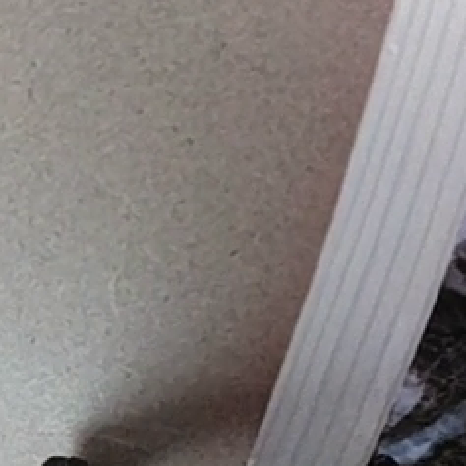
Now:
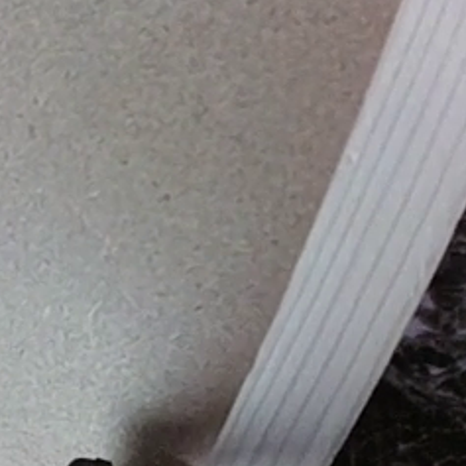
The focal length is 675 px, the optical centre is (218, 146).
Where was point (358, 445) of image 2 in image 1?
[432, 365]
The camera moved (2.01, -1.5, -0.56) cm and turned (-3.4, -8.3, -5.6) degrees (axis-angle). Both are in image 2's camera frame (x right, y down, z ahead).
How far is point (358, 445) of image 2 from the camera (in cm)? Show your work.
Match in image 1: (432, 365)
Lens distortion: too large to triangulate
Depth ~ 9.4 cm
